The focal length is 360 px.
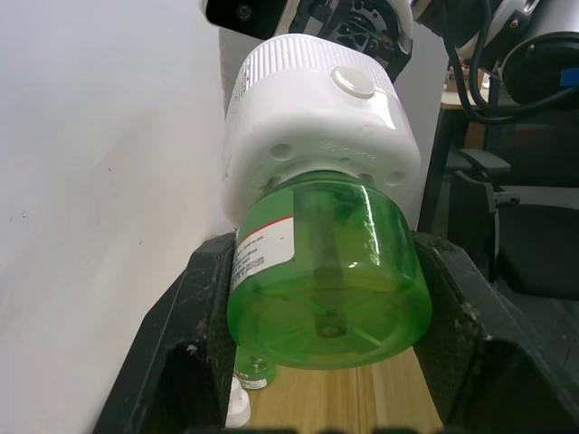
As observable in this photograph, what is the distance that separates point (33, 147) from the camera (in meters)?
0.230

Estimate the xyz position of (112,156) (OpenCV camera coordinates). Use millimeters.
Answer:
(-158, -53, 316)

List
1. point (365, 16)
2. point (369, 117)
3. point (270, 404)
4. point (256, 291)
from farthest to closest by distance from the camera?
point (270, 404)
point (365, 16)
point (369, 117)
point (256, 291)

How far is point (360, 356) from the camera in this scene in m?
0.077

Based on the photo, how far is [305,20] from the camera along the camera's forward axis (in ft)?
0.526

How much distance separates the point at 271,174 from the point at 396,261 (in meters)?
0.034

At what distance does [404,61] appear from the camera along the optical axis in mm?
164

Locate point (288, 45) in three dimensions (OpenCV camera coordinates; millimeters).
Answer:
(0, -44, 91)

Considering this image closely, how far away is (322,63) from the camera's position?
0.286 ft

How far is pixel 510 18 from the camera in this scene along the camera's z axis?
0.805 feet

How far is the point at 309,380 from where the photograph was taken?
33.9cm

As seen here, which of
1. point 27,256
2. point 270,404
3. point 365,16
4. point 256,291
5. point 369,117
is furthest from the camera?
point 270,404

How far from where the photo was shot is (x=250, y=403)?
32.0cm

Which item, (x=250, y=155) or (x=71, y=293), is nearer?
(x=250, y=155)

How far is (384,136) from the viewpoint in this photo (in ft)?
0.284

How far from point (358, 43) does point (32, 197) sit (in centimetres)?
22.1

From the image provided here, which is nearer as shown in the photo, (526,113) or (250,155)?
(250,155)

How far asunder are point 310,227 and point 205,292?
0.076 ft

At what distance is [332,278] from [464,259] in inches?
1.18

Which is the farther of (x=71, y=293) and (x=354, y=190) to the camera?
(x=71, y=293)

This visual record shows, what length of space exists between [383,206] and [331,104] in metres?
0.030

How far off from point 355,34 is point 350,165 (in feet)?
0.327

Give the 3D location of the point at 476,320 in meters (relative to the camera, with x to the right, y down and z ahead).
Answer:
(0.031, 0.017, 0.059)
